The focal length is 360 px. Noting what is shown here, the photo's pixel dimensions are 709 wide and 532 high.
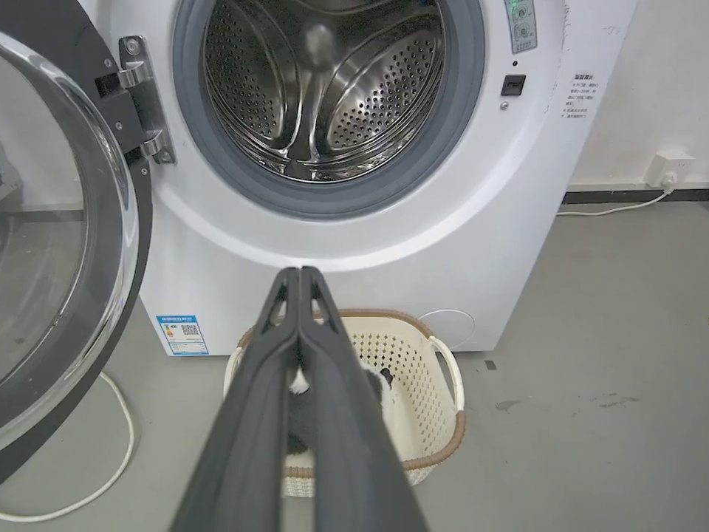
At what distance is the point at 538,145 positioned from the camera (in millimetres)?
435

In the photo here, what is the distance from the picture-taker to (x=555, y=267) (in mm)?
929

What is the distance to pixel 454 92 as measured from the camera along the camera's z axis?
0.41 m

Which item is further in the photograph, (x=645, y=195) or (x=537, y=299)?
(x=645, y=195)

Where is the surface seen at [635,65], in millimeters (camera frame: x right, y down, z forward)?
(679, -486, 908)

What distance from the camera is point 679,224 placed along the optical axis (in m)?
1.08

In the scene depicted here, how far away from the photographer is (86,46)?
0.28 meters

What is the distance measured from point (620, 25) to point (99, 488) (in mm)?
869

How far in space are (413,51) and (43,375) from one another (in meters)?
0.72

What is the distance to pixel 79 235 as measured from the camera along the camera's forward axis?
30.6 cm

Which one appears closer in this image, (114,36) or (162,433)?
(114,36)

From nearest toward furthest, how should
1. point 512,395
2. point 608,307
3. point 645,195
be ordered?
point 512,395, point 608,307, point 645,195

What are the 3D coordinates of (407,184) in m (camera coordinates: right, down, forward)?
(0.067, -0.105, 0.475)

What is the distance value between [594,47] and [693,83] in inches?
34.61

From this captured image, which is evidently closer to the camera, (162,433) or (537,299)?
(162,433)

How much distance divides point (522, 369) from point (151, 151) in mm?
702

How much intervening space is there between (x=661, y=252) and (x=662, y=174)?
0.844ft

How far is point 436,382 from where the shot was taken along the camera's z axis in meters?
0.53

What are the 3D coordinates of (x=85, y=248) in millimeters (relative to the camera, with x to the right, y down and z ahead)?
(-258, -16, 314)

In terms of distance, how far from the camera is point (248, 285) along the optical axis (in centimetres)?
53.9

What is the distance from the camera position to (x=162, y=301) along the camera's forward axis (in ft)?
1.79

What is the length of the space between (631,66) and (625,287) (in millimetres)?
537

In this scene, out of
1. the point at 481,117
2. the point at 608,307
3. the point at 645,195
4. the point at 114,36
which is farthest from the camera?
the point at 645,195
